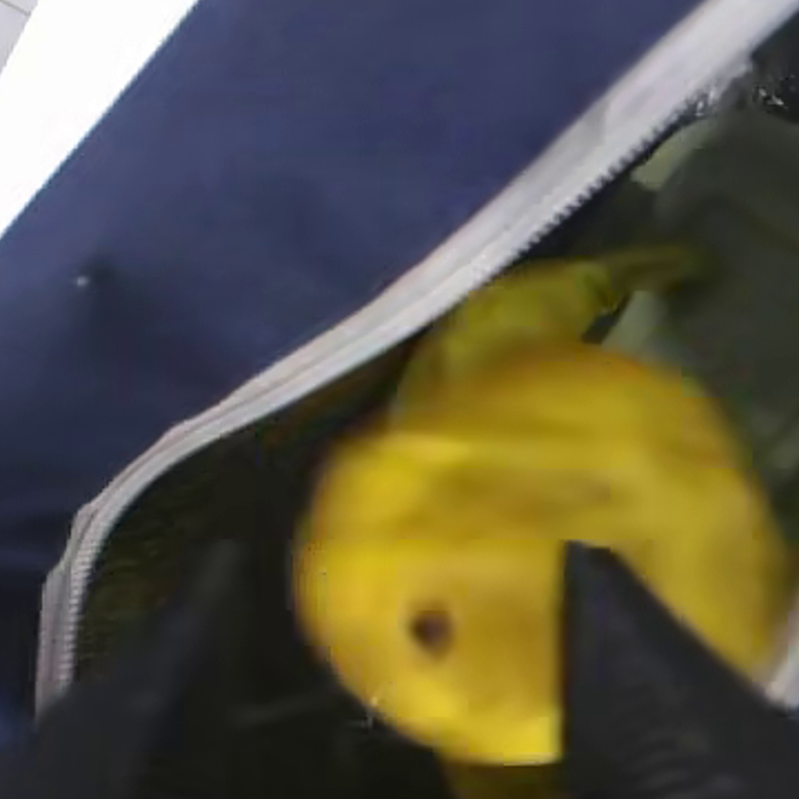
The separation between the fingertips and the pear at x=542, y=569 measures 6 cm.
